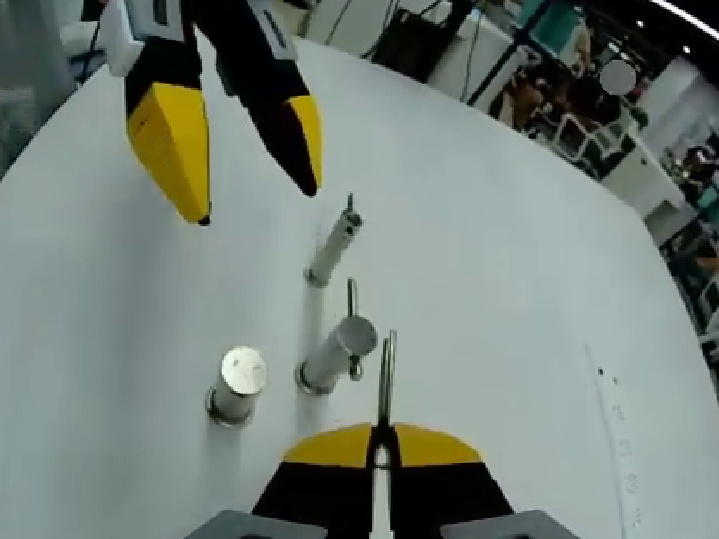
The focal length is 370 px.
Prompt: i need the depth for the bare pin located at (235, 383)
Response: 12.6 centimeters

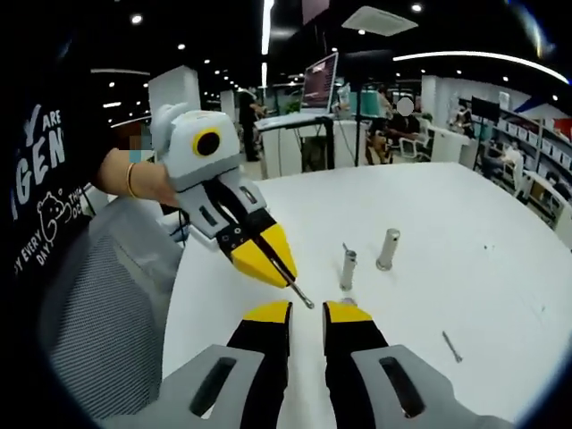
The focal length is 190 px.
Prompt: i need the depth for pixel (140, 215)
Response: 25.7 centimeters

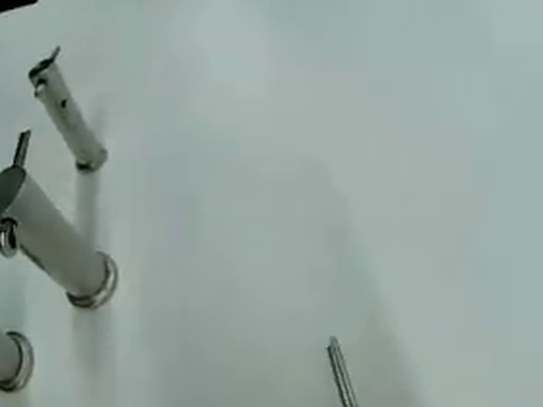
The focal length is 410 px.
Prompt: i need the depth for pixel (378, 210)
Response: 16.0 centimeters

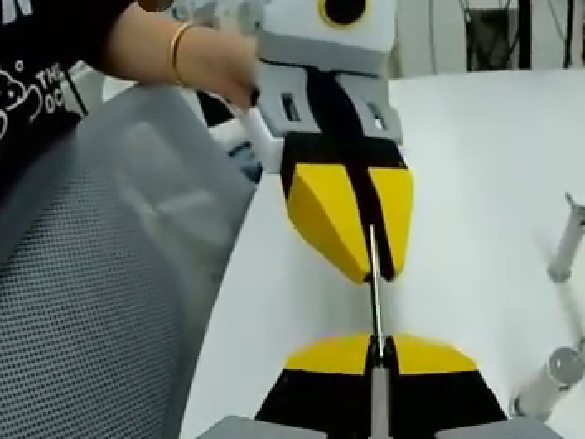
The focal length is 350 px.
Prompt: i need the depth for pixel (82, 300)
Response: 20.7 centimeters

